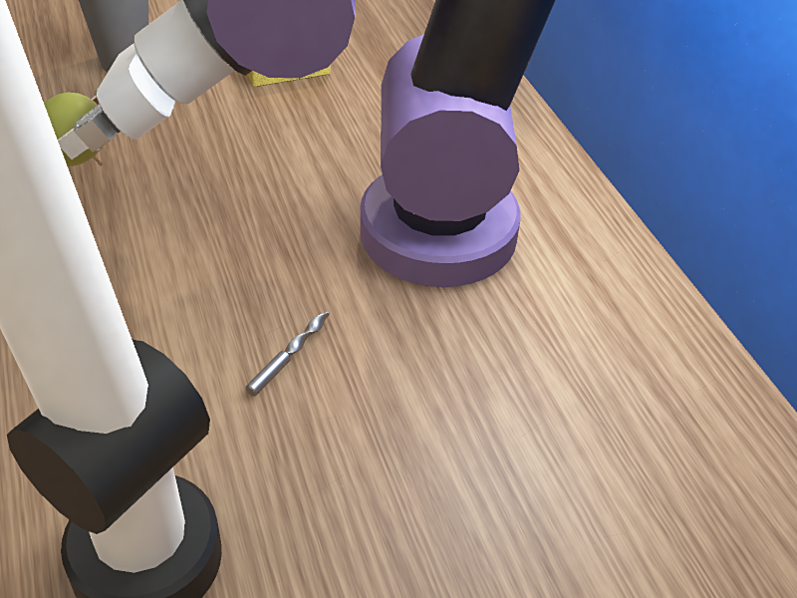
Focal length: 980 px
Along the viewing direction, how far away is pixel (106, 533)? About 22.1 inches
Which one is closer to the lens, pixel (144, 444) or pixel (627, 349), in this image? Pixel (144, 444)
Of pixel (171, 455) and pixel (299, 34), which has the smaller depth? Pixel (171, 455)
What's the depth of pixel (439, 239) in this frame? About 32.1 inches
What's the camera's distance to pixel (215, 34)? About 28.2 inches
